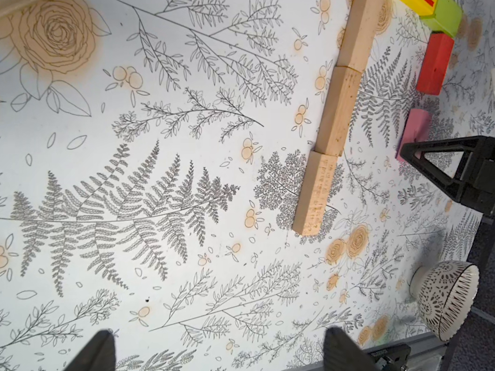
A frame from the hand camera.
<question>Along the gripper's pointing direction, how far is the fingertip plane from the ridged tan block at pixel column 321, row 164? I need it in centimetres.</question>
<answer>19.6</answer>
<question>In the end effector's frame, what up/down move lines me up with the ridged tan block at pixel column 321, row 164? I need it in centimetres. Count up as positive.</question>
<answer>-4.3</answer>
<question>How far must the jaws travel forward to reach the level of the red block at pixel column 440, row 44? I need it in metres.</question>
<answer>0.309</answer>
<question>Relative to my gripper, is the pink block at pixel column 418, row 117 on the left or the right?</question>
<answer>right</answer>
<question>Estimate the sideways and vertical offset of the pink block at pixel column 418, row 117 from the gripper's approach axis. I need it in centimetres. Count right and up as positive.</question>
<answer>(23.9, -3.4)</answer>
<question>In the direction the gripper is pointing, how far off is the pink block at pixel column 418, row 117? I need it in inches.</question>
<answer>11.5</answer>
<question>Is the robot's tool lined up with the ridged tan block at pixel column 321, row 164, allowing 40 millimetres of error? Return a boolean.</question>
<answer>False</answer>
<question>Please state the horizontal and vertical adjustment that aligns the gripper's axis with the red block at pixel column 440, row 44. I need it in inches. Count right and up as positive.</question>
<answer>(9.9, 1.5)</answer>
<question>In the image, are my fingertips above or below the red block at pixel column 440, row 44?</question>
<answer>Below</answer>
